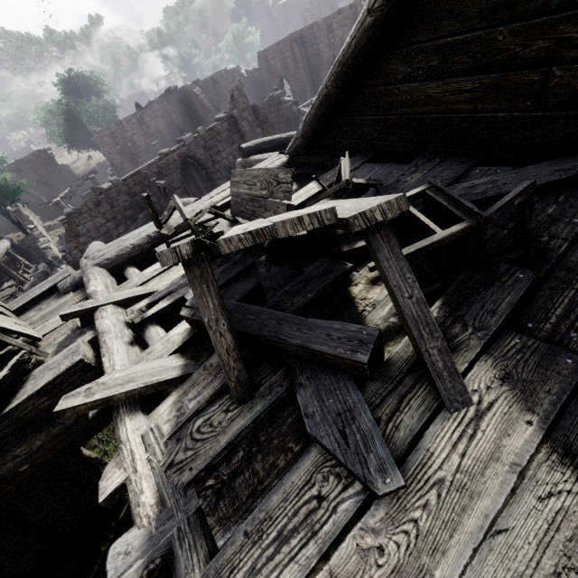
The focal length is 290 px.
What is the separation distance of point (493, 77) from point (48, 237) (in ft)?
98.2

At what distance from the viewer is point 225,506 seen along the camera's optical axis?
5.36 feet

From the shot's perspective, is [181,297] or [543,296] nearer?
[543,296]

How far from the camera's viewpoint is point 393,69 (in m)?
3.58

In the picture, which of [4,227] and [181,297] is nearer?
[181,297]

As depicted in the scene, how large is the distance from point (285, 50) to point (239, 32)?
207 ft

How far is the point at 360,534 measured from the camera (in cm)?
131

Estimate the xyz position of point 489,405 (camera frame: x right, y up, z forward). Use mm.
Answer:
(1029, -594, 1479)

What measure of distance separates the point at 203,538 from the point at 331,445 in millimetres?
867

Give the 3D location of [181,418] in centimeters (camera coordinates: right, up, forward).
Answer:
(-79, -95, 213)

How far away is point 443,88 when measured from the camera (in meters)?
3.26

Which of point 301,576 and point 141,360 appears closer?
point 301,576

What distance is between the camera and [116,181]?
14.6 m

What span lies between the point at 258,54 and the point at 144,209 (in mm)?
28610

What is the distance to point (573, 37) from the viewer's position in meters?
2.31

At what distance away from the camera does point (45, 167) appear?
32094 mm

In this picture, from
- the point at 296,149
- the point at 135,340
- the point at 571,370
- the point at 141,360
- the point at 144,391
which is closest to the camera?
the point at 571,370

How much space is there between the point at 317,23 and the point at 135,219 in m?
24.9

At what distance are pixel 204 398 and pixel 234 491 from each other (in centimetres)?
68

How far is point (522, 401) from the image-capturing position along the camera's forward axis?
144 cm

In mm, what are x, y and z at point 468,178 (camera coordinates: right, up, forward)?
(1929, 1190, 3109)

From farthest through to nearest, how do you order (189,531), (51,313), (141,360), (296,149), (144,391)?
(296,149) → (51,313) → (141,360) → (144,391) → (189,531)

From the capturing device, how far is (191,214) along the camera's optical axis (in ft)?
12.7
